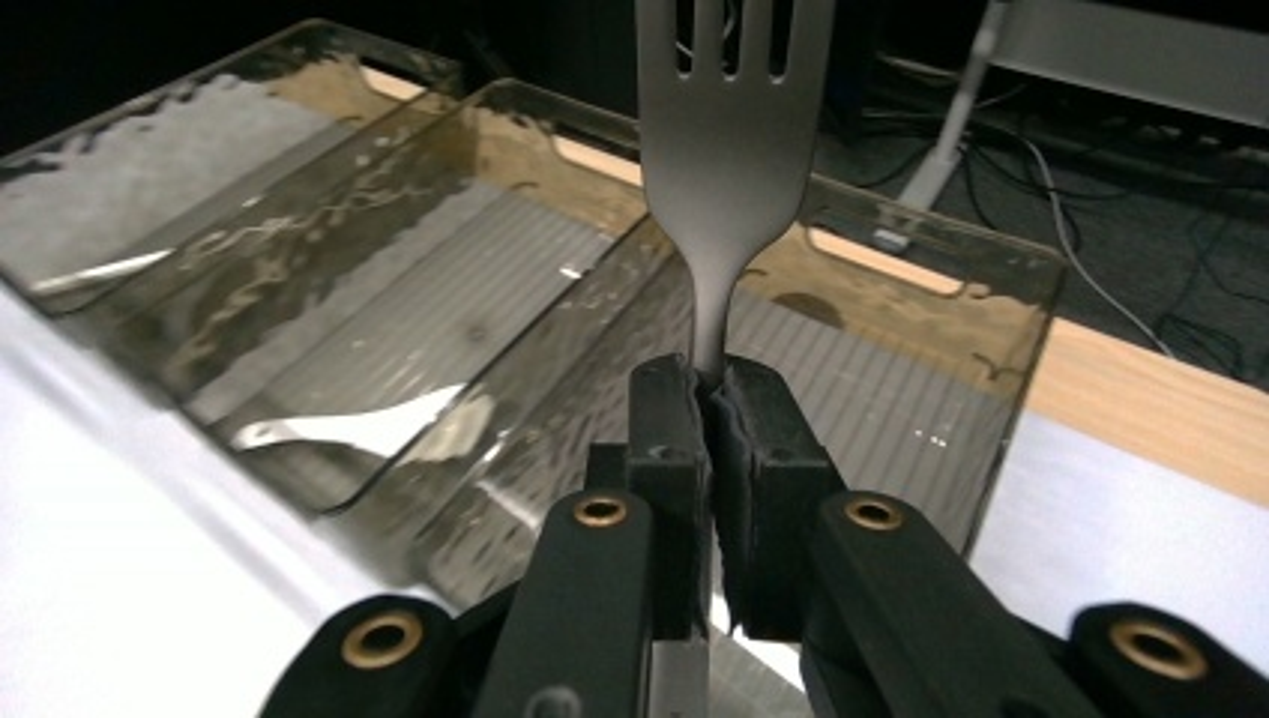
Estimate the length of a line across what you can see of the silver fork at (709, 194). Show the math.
Real size: about 2.2 cm
Edges: (647, 194), (803, 194)
Size in the image = 803 - 647 = 156 px
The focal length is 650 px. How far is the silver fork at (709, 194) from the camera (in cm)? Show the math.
Distance from the camera = focal length * real size / size in the image = 650 * 2.2 / 156 = 9.2 cm
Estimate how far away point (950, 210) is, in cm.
144.4
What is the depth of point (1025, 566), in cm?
27.0
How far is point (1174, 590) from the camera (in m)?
0.261
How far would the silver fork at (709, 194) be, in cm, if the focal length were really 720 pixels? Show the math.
Distance from the camera = focal length * real size / size in the image = 720 * 2.2 / 156 = 10.2 cm
